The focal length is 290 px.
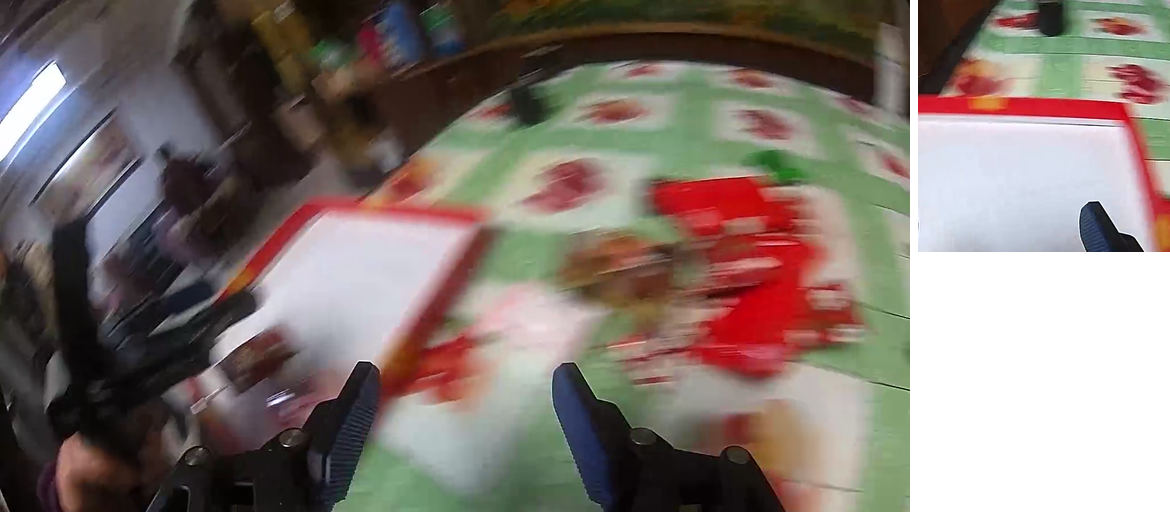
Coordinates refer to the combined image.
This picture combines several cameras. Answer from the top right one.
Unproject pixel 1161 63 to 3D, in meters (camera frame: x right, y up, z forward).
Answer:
(0.169, 0.087, 0.388)

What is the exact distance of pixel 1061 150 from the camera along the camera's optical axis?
0.256 meters

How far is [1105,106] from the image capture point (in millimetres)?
272

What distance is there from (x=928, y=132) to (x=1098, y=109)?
162 millimetres

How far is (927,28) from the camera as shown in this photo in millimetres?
1394

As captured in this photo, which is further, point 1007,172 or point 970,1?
point 970,1

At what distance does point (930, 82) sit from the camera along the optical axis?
0.348 m

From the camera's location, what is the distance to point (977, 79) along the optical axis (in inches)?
14.03

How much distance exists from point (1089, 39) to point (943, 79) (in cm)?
23.4

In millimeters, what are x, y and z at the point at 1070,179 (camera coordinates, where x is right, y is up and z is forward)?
(22, -43, 232)

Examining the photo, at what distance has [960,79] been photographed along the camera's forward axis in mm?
344

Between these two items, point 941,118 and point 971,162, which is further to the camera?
point 941,118

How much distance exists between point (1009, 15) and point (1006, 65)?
199mm

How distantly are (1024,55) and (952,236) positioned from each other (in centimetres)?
28.3

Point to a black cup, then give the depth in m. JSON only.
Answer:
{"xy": [1051, 18], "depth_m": 0.437}

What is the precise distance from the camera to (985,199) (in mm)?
214

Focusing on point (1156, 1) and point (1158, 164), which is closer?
point (1158, 164)

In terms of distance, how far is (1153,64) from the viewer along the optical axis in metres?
0.385
